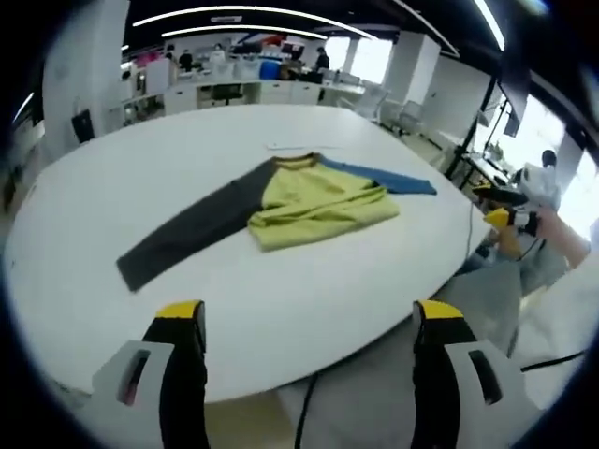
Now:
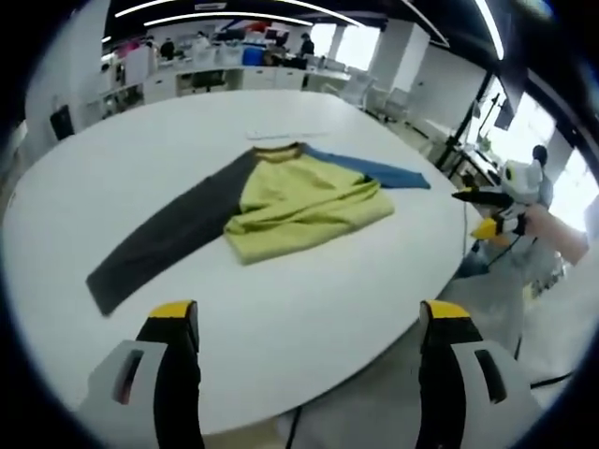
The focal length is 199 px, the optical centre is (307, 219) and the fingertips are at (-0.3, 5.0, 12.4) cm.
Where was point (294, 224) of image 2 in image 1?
[309, 220]
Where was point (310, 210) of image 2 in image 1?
[323, 209]
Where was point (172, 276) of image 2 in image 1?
[199, 260]
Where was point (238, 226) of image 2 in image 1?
[259, 220]
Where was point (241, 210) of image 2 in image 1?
[263, 208]
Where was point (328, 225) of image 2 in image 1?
[339, 222]
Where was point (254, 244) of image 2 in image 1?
[273, 235]
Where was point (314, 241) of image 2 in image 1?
[326, 235]
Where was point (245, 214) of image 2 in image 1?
[266, 211]
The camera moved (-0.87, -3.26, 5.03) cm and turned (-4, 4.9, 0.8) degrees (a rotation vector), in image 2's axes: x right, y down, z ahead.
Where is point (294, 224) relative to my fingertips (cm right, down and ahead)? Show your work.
Same point in image 1: (309, 220)
Lens distortion: small
Corrected for the turn = (309, 220) rotated by (4, -4.9, -0.8) degrees = (292, 206)
Parallax in y = 206 − 224 = -18 px
Pixels from centre = 206 − 219 = -13 px
Depth = (focal length × move down − pixels from centre × move ahead) / parallax = (199 × (-3.26) − (-13) × 5.03) / (-18) = (-648.74 − (-65.39)) / (-18) = -583.35 / (-18) = 32.4 cm
Right of the camera = (x − centre x) × depth / focal length = (294 − 307) × 32.4 / 199 = -2.1 cm
Down from the camera = (y − centre y) × depth / focal length = (224 − 219) × 32.4 / 199 = 0.8 cm
Offset = (right, down, depth) − fingertips = (-2.1, 0.8, 32.4) − (-0.3, 5.0, 12.4) = (-1.8, -4.2, 20.0) cm
Would the fingertips close on that exact spot? no
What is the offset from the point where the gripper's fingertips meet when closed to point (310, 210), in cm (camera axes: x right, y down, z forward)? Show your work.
Same point in image 1: (323, 209)
Lens distortion: small
Corrected for the turn = (323, 209) rotated by (4, -4.9, -0.8) degrees = (306, 195)
Parallax in y = 195 − 210 = -15 px
Pixels from centre = 195 − 219 = -24 px
Depth = (focal length × move down − pixels from centre × move ahead) / parallax = (199 × (-3.26) − (-24) × 5.03) / (-15) = (-648.74 − (-120.72)) / (-15) = -528.02 / (-15) = 35.2 cm
Right of the camera = (x − centre x) × depth / focal length = (310 − 307) × 35.2 / 199 = 0.5 cm
Down from the camera = (y − centre y) × depth / focal length = (210 − 219) × 35.2 / 199 = -1.6 cm
Offset = (right, down, depth) − fingertips = (0.5, -1.6, 35.2) − (-0.3, 5.0, 12.4) = (0.8, -6.6, 22.8) cm
Would the fingertips close on that exact spot? no
